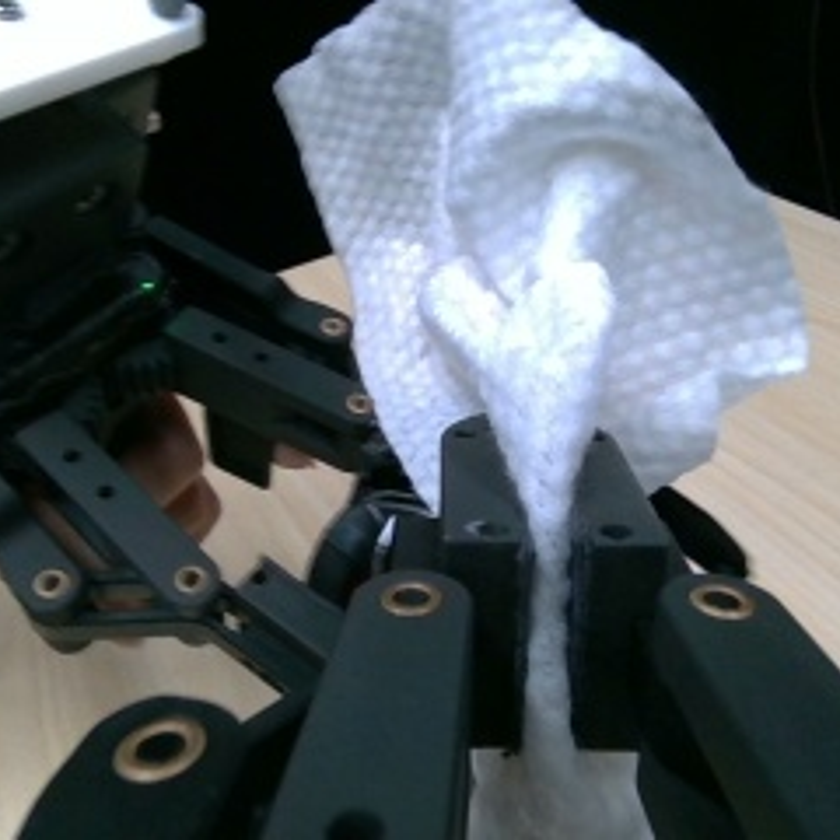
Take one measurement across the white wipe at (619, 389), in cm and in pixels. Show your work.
Actual size ≈ 6.4 cm
Opposite edges: (397, 448), (803, 341)
Size in the image = √((803 − 397)² + (448 − 341)²) = 420 px
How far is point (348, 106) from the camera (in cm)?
12.4
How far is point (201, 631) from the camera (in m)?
0.133
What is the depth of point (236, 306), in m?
0.177
